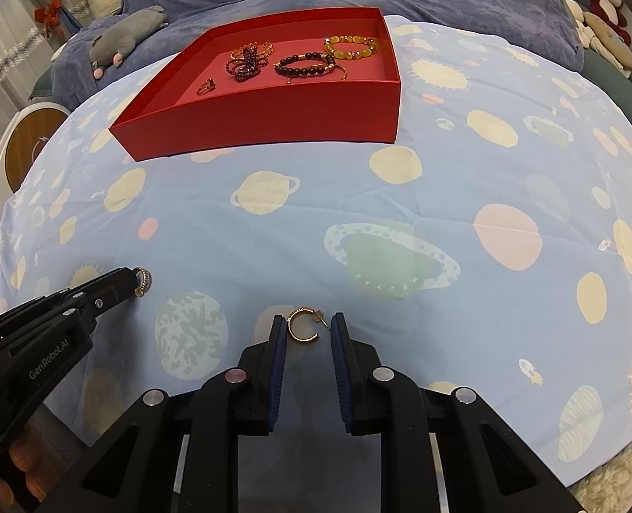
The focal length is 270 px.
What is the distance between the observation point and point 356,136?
171mm

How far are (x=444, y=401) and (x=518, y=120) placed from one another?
24.9 centimetres

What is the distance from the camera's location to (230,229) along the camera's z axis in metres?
0.160

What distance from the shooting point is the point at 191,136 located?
184 mm

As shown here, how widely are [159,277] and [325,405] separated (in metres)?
0.125

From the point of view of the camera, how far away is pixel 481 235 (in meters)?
0.135

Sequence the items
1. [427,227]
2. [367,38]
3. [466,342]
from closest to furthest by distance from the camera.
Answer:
[466,342] < [427,227] < [367,38]

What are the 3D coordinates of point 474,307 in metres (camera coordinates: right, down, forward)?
(0.080, 0.026, 0.119)

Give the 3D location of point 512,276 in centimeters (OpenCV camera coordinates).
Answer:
(10.9, 1.1, 12.2)

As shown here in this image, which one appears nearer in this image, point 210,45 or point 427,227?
point 427,227

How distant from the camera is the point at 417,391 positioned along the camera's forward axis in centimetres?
6.7

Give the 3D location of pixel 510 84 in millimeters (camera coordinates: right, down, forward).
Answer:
(224, -196, 202)

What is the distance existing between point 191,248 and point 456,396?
0.159 metres

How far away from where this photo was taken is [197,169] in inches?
7.47

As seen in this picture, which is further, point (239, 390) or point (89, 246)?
point (89, 246)

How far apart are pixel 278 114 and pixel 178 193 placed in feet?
0.308

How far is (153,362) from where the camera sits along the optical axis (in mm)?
129

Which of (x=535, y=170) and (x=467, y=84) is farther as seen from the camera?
(x=467, y=84)

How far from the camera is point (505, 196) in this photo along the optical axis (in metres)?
0.143

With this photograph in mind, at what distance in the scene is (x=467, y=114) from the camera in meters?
0.180

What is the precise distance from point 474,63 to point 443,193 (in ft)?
0.785

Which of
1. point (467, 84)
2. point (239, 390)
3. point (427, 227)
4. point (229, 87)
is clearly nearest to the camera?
point (239, 390)

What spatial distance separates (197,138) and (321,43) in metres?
0.224
